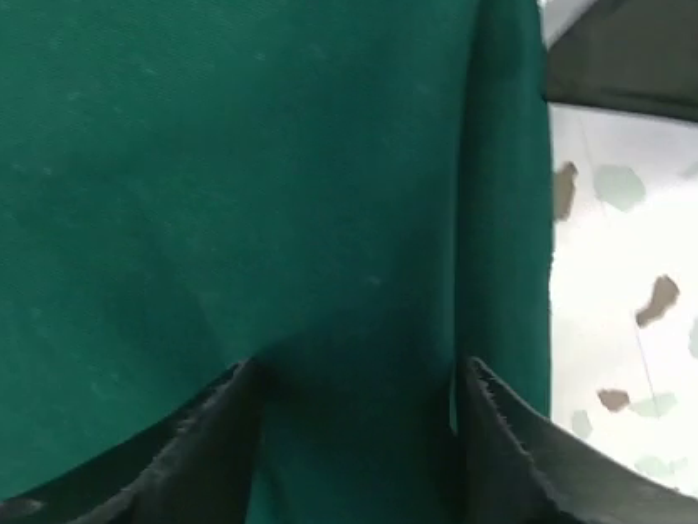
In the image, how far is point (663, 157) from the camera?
20.5 centimetres

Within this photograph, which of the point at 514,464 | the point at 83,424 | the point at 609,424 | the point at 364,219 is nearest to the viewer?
the point at 514,464

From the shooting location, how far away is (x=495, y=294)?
0.509 ft

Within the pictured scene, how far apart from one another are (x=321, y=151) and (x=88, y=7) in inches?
2.43

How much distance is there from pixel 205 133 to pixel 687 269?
16.2 cm

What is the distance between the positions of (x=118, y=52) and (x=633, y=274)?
0.17 metres

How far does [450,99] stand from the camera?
138mm

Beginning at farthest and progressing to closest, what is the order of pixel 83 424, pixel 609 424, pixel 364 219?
pixel 609 424 > pixel 83 424 > pixel 364 219

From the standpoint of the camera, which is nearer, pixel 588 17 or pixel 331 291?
pixel 588 17

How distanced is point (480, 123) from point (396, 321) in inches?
1.95

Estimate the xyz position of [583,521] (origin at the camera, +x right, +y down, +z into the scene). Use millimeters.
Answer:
(23, 25, 62)

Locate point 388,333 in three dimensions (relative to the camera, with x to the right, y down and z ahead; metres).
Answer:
(0.009, 0.016, 0.148)

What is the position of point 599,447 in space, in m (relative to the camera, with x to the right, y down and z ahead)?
(0.092, 0.068, 0.233)

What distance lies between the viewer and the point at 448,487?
0.15m

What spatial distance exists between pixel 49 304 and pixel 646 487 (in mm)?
138

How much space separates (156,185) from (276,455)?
0.07 m

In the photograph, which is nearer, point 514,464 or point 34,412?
point 514,464

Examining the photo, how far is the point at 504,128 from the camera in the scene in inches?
5.95

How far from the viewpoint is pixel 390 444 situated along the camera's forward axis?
152 mm

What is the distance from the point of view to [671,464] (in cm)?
23.1

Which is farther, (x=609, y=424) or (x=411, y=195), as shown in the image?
(x=609, y=424)

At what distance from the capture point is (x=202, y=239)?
0.15 meters

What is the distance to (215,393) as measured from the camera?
0.12 metres
